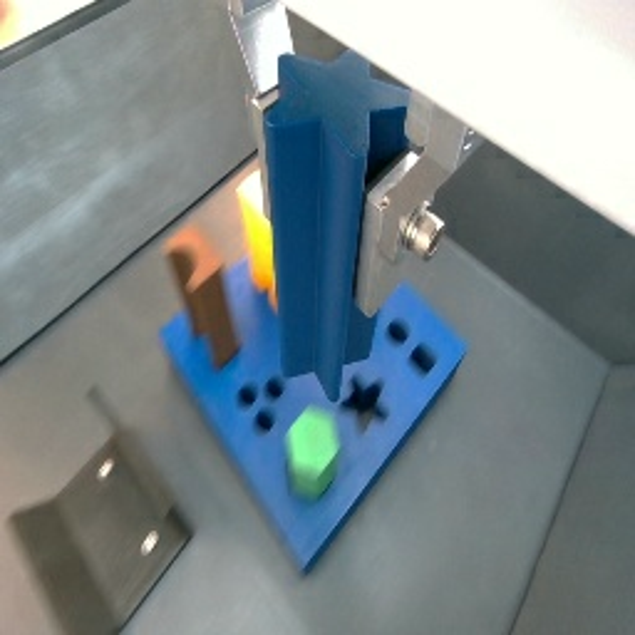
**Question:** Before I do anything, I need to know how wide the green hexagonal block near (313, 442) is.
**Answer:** About 4.0cm, judging by the image.

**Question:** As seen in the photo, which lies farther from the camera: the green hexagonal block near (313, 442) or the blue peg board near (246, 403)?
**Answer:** The blue peg board, I'd say.

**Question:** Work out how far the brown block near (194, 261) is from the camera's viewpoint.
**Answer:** Estimated at 32.2cm.

